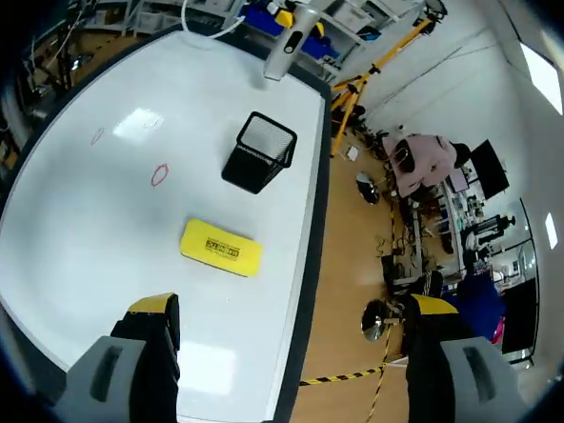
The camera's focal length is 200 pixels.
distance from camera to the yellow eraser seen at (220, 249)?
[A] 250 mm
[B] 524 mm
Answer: [A]
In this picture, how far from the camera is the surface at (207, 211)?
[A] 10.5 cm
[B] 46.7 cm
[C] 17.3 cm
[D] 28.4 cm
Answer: [D]
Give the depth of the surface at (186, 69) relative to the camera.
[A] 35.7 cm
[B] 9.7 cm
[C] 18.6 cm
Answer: [A]
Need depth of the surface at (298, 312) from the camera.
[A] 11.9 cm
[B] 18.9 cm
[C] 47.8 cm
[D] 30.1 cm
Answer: [D]
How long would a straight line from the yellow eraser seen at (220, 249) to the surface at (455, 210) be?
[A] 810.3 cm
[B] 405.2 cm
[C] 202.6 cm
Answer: [C]
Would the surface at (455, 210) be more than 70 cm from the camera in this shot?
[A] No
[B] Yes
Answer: [B]
